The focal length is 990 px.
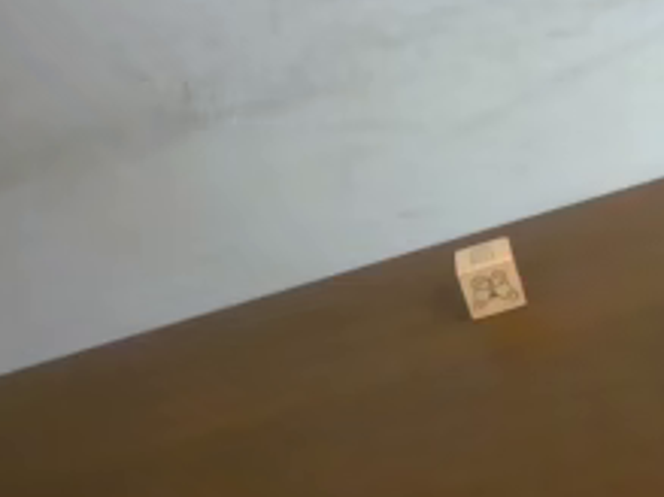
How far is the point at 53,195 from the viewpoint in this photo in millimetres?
644

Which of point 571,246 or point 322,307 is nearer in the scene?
point 571,246

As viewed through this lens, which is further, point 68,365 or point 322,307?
point 68,365

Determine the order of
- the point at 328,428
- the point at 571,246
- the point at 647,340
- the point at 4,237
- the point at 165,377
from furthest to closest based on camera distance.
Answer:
the point at 4,237 → the point at 165,377 → the point at 571,246 → the point at 328,428 → the point at 647,340

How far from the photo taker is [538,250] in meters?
0.58

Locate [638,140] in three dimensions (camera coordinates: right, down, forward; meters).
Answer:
(0.191, -0.068, 0.599)

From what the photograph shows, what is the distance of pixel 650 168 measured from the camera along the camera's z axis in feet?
1.99

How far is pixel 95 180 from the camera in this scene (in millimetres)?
638

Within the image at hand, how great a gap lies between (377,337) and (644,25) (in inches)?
9.51

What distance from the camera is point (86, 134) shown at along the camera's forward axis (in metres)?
0.63

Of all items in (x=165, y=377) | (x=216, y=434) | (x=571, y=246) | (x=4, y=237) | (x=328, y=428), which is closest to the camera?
(x=328, y=428)

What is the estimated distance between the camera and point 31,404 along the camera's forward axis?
639mm

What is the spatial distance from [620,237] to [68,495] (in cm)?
32.6

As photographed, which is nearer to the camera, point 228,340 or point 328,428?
point 328,428

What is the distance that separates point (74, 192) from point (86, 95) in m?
0.06

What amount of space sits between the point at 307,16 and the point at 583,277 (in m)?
0.22

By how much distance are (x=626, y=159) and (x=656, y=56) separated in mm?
66

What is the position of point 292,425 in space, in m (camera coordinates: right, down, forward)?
(-0.018, 0.090, 0.503)

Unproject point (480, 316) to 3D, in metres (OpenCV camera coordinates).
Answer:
(0.081, 0.037, 0.527)

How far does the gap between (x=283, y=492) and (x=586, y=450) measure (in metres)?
0.14

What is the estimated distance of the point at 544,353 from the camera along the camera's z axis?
0.48 meters

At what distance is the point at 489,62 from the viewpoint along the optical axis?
58.9 cm

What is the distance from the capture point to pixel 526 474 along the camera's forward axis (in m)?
0.40
